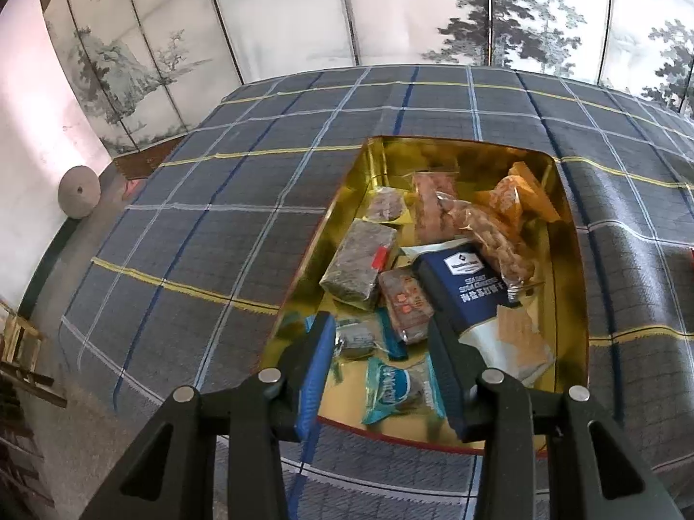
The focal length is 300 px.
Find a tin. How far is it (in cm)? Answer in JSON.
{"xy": [571, 293], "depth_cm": 16.2}
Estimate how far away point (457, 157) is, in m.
0.261
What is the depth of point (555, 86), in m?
0.440
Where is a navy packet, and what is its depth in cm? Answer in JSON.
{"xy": [463, 289], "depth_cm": 17.7}
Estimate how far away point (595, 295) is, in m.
0.188
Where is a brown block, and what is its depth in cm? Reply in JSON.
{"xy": [359, 265], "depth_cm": 20.1}
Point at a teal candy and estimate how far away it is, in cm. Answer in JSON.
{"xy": [391, 390], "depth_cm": 15.0}
